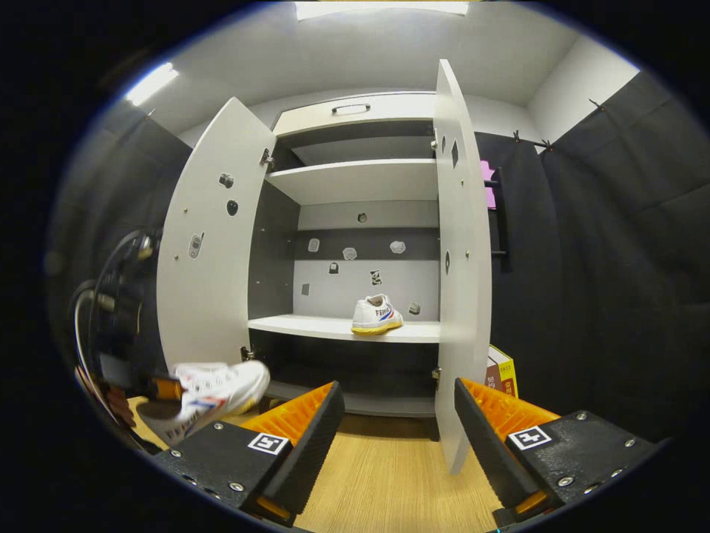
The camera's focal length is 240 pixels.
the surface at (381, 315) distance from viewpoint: 0.49 m
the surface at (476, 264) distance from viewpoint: 0.21 m
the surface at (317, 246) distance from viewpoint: 0.86 m
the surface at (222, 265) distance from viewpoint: 0.47 m
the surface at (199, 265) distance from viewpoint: 0.40 m
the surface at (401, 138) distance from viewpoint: 0.65 m
